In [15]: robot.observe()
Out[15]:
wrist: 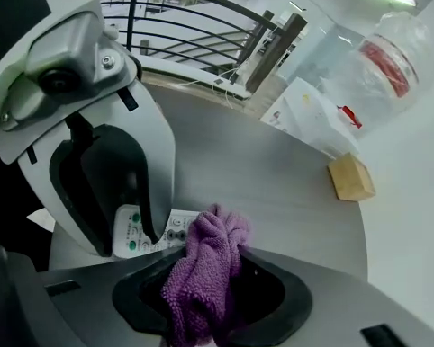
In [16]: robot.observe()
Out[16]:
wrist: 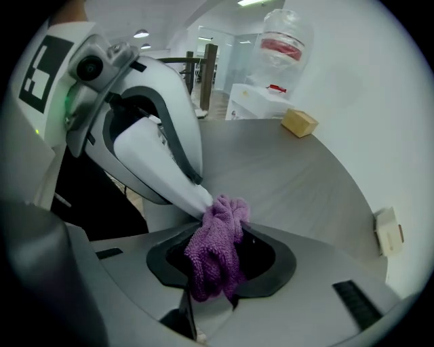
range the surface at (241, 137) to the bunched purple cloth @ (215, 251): 27.8 cm.
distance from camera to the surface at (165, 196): 8.3 cm.
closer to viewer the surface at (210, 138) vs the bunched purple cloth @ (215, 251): The bunched purple cloth @ (215, 251).
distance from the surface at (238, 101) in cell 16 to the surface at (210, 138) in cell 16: 42.8 cm.
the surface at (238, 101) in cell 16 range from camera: 51.3 cm.
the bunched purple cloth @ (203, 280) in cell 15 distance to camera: 5.9 cm.
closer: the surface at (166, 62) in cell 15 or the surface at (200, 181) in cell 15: The surface at (200, 181) in cell 15.
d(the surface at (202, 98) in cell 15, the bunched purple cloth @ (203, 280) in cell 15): 28.8 cm.
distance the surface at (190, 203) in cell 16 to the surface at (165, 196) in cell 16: 2.5 cm.
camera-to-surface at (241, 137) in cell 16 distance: 28.0 cm.
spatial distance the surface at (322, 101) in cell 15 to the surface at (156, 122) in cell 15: 50.4 cm.
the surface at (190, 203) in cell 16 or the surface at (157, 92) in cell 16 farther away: The surface at (190, 203) in cell 16.
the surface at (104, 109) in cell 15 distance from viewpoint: 5.6 cm.
